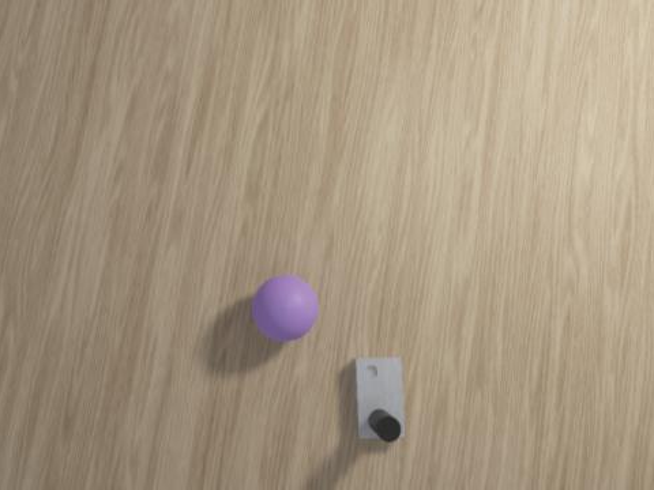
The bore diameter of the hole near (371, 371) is 0.5 inches.
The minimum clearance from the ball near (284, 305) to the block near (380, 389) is 2.2 inches.
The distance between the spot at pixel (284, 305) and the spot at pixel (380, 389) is 5.4 inches.
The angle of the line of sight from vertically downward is 9 degrees.
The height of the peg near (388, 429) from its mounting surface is 2.0 inches.
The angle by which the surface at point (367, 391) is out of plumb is 90 degrees.
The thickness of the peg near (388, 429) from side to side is 0.9 inches.
